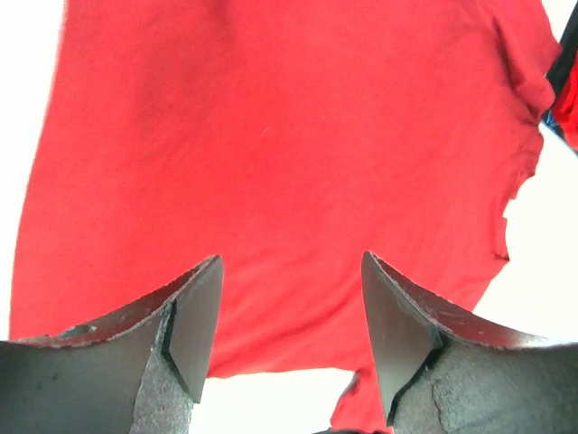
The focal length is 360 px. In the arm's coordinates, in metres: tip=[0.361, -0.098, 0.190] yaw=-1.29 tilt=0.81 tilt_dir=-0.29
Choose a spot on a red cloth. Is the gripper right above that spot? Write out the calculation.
Red cloth: at (285, 137)
Where the gripper would land: (188, 199)
Offset right in the image ≈ 0.096 m
Offset up in the image ≈ 0.050 m
Image right, in the arm's axes = (cos(yaw), sin(yaw)) = (cos(-1.29), sin(-1.29)) = (0.277, -0.961)
Image up, in the arm's axes = (-sin(yaw), cos(yaw)) = (0.961, 0.277)
Move = offset right * image right + offset up * image up = 0.096 * (0.277, -0.961) + 0.050 * (0.961, 0.277) = (0.075, -0.078) m
Goal = tip + move = (0.361, -0.098) + (0.075, -0.078) = (0.436, -0.176) m
Length of the move = sqrt(0.075^2 + (-0.078)^2) = 0.108 m
Lined up (within 0.02 m)? 0.108 >= 0.02, so no
